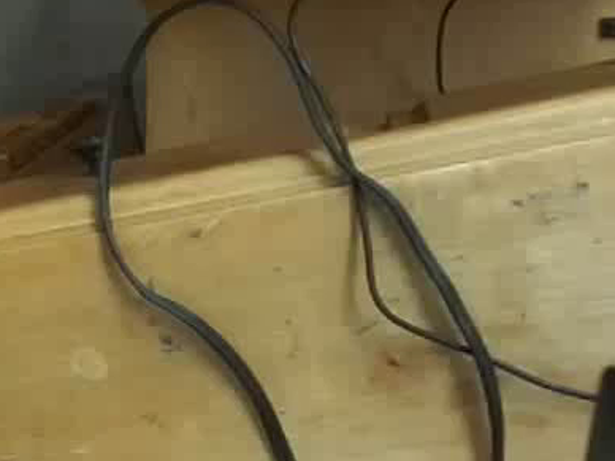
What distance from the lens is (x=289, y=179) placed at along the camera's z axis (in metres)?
0.472

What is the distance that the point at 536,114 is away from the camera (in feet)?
1.518

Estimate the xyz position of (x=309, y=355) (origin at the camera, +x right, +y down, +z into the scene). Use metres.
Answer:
(0.000, 0.051, 0.486)

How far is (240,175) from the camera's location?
473mm

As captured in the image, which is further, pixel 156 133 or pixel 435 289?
pixel 156 133

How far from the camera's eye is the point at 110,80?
120.2cm

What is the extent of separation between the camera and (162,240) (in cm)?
47.6

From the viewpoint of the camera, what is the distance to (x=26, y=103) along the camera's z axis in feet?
3.978

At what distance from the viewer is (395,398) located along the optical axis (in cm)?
48.9

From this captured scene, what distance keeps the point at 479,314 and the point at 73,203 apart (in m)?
0.168

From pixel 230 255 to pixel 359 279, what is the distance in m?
0.051

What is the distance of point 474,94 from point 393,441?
0.482ft

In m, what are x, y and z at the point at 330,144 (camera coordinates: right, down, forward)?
(0.008, -0.033, 0.462)

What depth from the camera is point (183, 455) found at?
1.642ft

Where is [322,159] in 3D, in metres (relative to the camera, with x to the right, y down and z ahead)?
(0.005, -0.028, 0.470)

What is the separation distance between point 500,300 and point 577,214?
0.140 ft

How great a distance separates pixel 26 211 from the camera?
0.481 m

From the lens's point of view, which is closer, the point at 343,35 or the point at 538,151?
the point at 538,151

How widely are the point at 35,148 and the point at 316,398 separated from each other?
1.540 ft

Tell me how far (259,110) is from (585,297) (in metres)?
0.386

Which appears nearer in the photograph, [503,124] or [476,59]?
[503,124]
